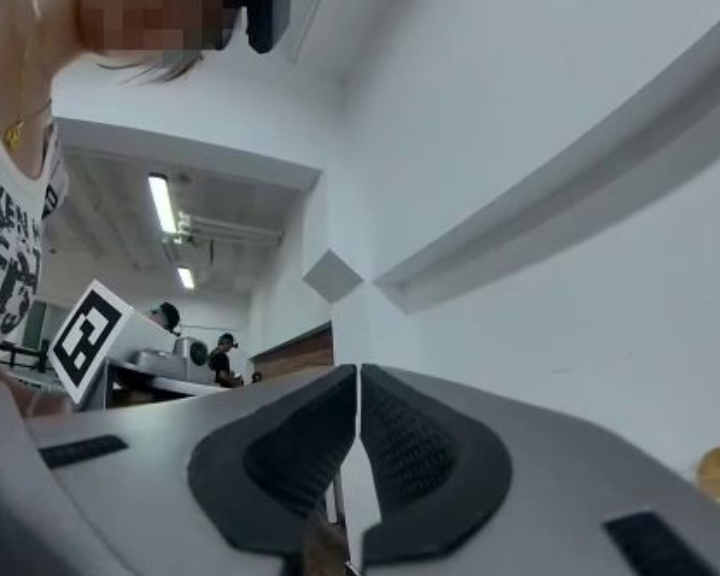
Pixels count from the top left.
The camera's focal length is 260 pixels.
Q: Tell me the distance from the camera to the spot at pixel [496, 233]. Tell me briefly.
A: 0.799 m from the camera.
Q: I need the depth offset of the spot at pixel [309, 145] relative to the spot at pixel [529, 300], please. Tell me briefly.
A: Roughly 0.772 m farther from the camera.
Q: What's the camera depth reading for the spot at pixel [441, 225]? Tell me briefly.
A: Depth: 0.823 m.
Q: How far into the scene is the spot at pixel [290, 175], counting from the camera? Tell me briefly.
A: About 1.469 m from the camera.
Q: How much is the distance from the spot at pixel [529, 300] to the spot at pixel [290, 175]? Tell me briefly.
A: Looks like 1.414 m.
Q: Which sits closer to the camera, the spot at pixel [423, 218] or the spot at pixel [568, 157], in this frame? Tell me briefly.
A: It's the spot at pixel [568, 157].
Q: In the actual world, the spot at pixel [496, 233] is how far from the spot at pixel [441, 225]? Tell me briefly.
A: Close to 0.191 m.
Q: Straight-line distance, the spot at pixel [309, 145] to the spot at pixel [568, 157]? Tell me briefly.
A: 1.425 m
